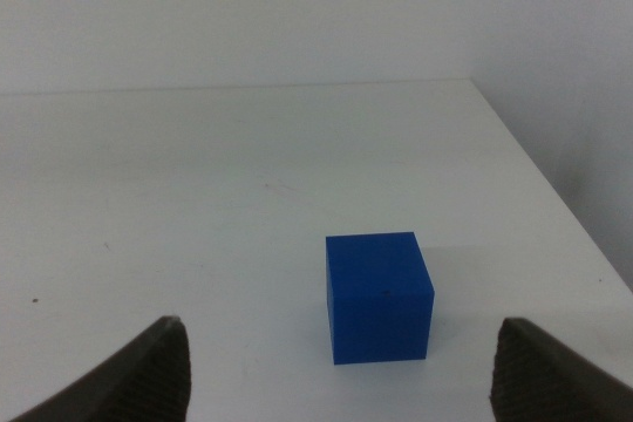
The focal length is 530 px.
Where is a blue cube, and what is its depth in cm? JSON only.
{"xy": [381, 293], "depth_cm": 26.1}
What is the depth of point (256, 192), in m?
0.43
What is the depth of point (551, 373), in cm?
9.3
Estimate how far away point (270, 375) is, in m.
0.28
